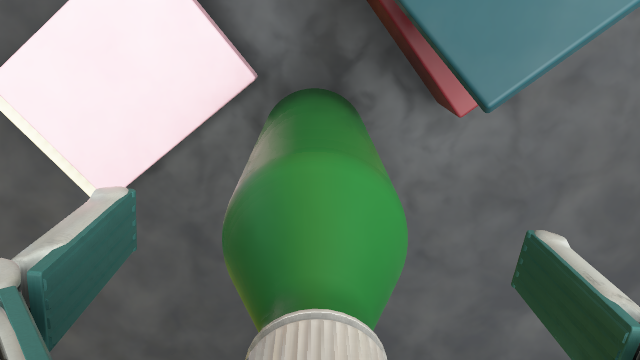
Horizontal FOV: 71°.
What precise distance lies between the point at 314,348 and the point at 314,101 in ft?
0.586

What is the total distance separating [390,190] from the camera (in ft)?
0.525

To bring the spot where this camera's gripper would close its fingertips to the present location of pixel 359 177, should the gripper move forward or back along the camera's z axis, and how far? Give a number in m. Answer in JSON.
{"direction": "back", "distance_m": 0.020}

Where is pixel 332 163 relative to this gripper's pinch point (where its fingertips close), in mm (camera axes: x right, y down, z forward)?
(0, -27, -19)

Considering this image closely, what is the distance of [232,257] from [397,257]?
54mm

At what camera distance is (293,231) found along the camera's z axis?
130 millimetres

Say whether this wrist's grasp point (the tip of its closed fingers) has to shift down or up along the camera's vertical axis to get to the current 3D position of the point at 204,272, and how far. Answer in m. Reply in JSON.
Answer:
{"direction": "down", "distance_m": 0.050}

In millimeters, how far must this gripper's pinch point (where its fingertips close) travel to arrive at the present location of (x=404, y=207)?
174

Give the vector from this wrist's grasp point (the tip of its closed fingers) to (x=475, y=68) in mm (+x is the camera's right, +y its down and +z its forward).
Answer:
(57, -66, 8)

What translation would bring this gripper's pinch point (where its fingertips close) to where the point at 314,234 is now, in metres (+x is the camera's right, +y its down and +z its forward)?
(-0.006, -0.006, -0.043)

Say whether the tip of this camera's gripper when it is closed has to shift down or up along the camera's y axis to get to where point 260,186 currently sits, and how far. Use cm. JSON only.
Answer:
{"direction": "up", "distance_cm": 2.0}

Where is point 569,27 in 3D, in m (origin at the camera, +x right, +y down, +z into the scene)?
(0.094, -0.057, 0.170)

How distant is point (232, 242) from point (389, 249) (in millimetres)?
51

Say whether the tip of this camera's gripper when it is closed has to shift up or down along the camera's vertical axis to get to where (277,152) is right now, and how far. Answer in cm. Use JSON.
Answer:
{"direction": "up", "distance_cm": 3.2}

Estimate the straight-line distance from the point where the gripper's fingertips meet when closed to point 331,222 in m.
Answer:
0.040

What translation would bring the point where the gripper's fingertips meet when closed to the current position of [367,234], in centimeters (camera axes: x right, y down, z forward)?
(1.0, -0.5, -3.5)

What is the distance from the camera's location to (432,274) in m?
0.354

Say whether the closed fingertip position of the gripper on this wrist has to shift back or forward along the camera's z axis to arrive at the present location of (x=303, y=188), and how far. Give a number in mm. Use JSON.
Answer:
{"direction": "back", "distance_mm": 28}

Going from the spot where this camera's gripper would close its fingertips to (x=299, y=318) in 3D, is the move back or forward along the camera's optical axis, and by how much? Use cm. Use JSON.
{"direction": "back", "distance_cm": 7.0}

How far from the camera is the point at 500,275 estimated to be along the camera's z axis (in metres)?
0.356
